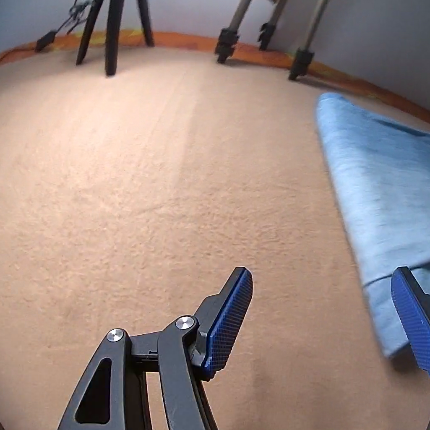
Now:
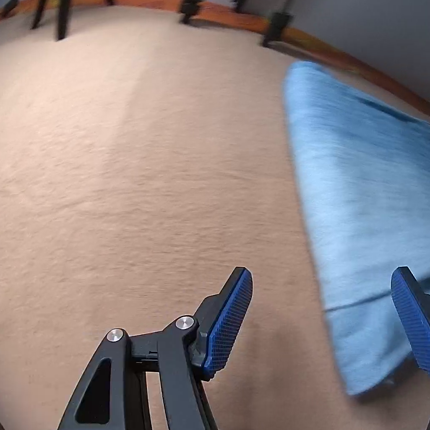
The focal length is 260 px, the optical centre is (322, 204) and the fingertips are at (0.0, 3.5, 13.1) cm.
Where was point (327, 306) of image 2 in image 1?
[364, 282]
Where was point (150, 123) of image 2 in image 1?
[210, 147]
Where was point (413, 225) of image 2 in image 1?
[429, 218]
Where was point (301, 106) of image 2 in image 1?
[331, 130]
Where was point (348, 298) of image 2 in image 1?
[381, 272]
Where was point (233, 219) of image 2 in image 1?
[286, 219]
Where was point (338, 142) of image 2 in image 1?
[363, 156]
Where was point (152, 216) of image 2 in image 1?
[221, 217]
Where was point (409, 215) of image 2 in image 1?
[425, 211]
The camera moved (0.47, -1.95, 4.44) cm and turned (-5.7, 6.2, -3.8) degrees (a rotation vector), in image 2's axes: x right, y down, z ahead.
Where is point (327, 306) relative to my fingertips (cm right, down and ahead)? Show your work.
In image 1: (364, 282)
Lens distortion: small
Without the rotation = (364, 282) rotated by (5.7, -6.2, 3.8) degrees = (331, 255)
Parallax in y = 255 - 306 = -51 px
Pixels from centre = 255 - 204 = 51 px
Depth = (focal length · move down - pixels from centre · move ahead) / parallax = (260 · (-1.95) - 51 · 4.44) / (-51) = (-507 - 226.44) / (-51) = -733.44 / (-51) = 14.4 cm
Right of the camera ≈ 0.3 cm
Down from the camera ≈ 6.0 cm
From the fingertips = (right, down, depth) - fingertips = (0.3, 6.0, 14.4) - (0.0, 3.5, 13.1) = (0.3, 2.5, 1.3) cm
Would the fingertips close on that exact spot? no
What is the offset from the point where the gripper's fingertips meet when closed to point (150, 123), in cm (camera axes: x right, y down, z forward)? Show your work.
In image 1: (210, 147)
Lens distortion: too large to triangulate
Depth ≈ 14.3 cm
Right of the camera ≈ -11.7 cm
Down from the camera ≈ -5.6 cm
From the fingertips = (right, down, depth) - fingertips = (-11.7, -5.6, 14.3) - (0.0, 3.5, 13.1) = (-11.7, -9.1, 1.2) cm
Would the fingertips close on that exact spot? no
